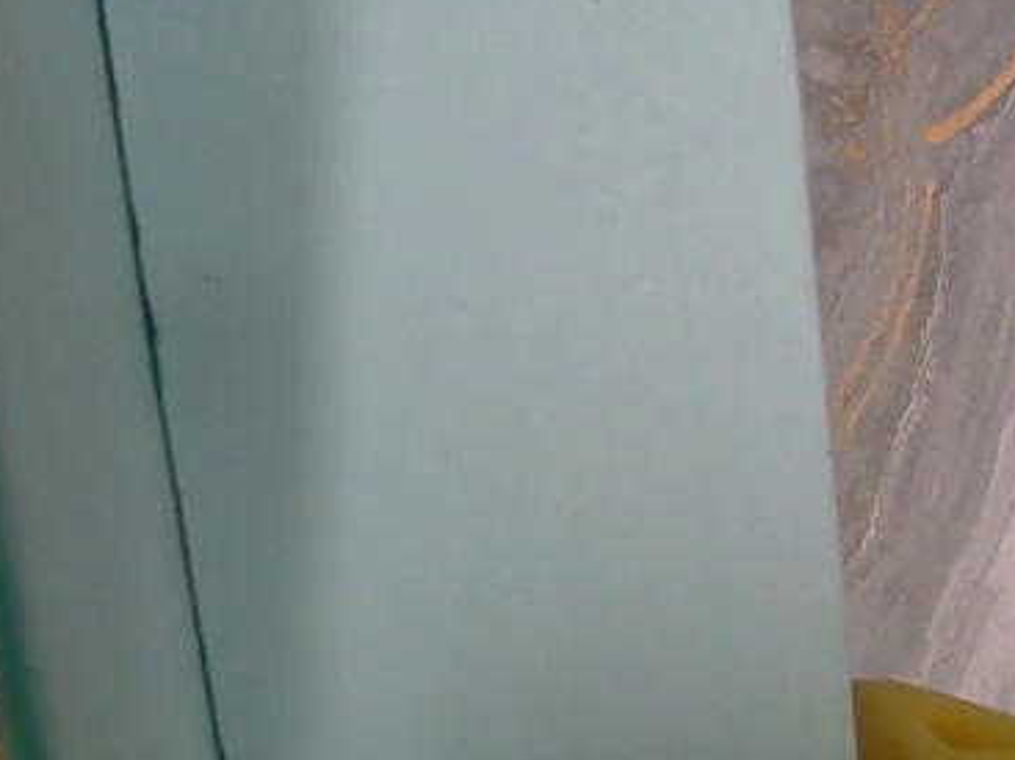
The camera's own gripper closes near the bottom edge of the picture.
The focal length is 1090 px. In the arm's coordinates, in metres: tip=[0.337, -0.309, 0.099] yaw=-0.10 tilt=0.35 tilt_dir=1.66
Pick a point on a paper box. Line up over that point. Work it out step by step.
Paper box: pixel (355, 92)
Where the gripper would land: (540, 749)
Offset right in the picture ≈ -0.008 m
Offset up in the picture ≈ 0.051 m
Picture right, in the arm's axes = (cos(yaw), sin(yaw)) = (cos(-0.10), sin(-0.10)) = (0.995, -0.100)
Picture up, in the arm's axes = (-sin(yaw), cos(yaw)) = (0.100, 0.995)
Move = offset right * picture right + offset up * picture up = -0.008 * (0.995, -0.100) + 0.051 * (0.100, 0.995) = (-0.003, 0.052) m
Target = tip + move = (0.337, -0.309) + (-0.003, 0.052) = (0.334, -0.257) m
Distance to move = sqrt((-0.003)^2 + 0.052^2) = 0.052 m
Lined up before the move (within 0.02 m)? 0.052 >= 0.02, so no
